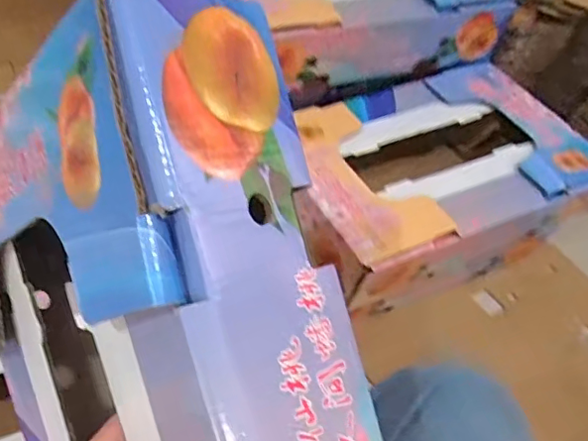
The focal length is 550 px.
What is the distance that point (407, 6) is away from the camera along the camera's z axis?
0.806 metres

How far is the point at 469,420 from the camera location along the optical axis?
422mm

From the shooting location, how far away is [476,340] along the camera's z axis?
0.812m

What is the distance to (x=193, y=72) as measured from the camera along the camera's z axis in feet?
0.777

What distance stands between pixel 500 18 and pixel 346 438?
738 millimetres

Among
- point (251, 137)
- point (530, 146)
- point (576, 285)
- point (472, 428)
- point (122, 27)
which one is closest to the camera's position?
point (122, 27)

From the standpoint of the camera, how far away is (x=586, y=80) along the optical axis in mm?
928

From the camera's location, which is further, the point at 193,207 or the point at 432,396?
the point at 432,396

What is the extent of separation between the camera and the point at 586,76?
0.928 meters

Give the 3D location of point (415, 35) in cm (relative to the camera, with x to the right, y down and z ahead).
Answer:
(15.2, -23.7, 80.0)

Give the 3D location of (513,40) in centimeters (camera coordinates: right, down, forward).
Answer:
(29.8, -24.5, 87.5)

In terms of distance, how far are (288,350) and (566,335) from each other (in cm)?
73.6

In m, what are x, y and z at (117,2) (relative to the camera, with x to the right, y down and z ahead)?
(-0.069, -0.083, 0.218)

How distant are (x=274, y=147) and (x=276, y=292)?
69 millimetres

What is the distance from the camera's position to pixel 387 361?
77.3 cm

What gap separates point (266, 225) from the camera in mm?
246

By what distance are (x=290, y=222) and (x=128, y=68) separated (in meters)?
0.095

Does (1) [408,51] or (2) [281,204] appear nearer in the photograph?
(2) [281,204]

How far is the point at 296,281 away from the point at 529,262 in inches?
29.20

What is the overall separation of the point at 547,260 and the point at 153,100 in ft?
2.726

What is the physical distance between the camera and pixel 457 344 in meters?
0.803

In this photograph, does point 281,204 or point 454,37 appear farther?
point 454,37

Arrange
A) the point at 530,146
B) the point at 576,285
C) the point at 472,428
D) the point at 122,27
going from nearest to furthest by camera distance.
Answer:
the point at 122,27 < the point at 472,428 < the point at 530,146 < the point at 576,285
